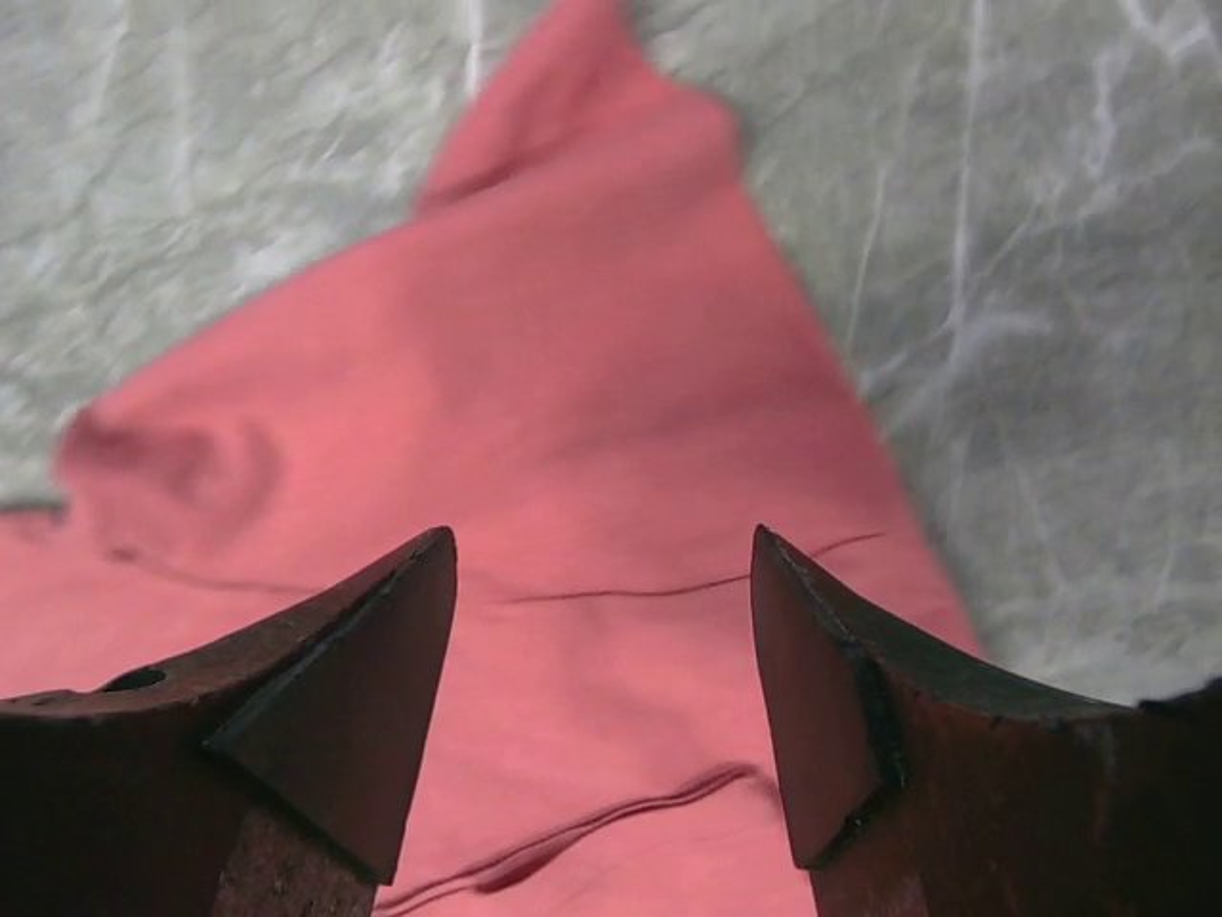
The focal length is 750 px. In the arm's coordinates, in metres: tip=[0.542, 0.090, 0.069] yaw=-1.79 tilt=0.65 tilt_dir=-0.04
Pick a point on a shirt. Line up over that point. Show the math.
Shirt: pixel (573, 421)
Where the gripper would land: (633, 480)
Gap right in the image ≈ -0.016 m
Gap up in the image ≈ 0.016 m
Image right, in the arm's axes = (cos(yaw), sin(yaw)) = (cos(-1.79), sin(-1.79)) = (-0.217, -0.976)
Image up, in the arm's axes = (-sin(yaw), cos(yaw)) = (0.976, -0.217)
Move = gap right * image right + gap up * image up = -0.016 * (-0.217, -0.976) + 0.016 * (0.976, -0.217) = (0.019, 0.012) m
Target = tip + move = (0.542, 0.090) + (0.019, 0.012) = (0.561, 0.102) m
Distance to move = sqrt(0.019^2 + 0.012^2) = 0.022 m
Already lined up (within 0.02 m)? 0.022 >= 0.02, so no
